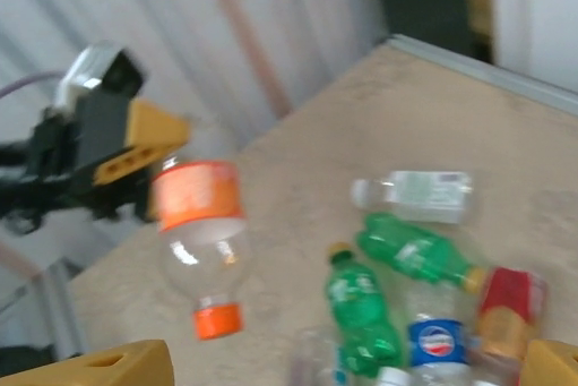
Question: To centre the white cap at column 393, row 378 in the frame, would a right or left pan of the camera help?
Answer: Right.

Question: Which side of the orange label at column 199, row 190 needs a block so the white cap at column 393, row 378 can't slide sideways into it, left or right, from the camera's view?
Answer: Right.

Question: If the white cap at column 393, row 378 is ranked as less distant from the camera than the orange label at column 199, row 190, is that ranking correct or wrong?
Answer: Wrong.

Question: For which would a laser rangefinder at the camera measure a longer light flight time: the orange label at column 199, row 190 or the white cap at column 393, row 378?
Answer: The white cap.

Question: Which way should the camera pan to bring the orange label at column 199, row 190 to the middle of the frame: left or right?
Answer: Left.

